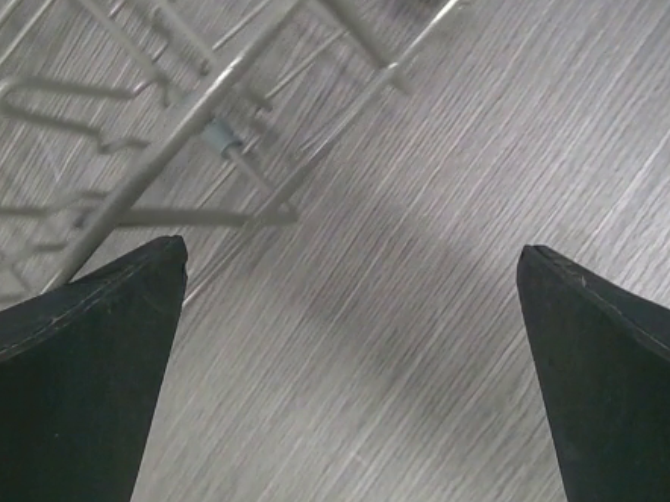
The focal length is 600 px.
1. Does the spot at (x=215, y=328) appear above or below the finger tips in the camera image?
below
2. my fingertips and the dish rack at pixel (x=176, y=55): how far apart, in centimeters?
18 cm
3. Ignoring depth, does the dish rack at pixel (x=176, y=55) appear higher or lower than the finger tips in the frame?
higher
